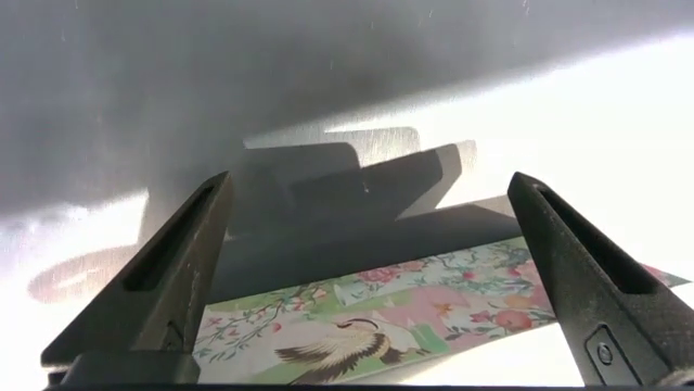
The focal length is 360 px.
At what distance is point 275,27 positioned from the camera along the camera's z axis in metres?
0.126

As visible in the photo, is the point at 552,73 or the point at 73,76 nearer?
the point at 73,76

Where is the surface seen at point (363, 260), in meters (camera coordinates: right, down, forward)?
(0.007, 0.025, 0.152)

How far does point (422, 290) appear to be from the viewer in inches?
5.05

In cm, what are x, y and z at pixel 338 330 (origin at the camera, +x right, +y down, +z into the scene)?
(-0.3, 4.2, 11.6)

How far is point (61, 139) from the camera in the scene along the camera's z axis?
0.119m

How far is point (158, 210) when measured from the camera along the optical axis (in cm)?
12.9

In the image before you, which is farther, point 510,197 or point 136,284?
point 510,197

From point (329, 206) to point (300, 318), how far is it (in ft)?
0.145

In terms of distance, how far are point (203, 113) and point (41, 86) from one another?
0.051m

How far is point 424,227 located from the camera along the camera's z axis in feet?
0.502

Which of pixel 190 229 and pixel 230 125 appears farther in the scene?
pixel 230 125

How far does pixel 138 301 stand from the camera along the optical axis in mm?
73

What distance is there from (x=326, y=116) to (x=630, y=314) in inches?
4.16

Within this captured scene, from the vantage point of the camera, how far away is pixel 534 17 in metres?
0.144

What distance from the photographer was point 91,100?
0.389 ft

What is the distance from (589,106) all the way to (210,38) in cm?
15.7
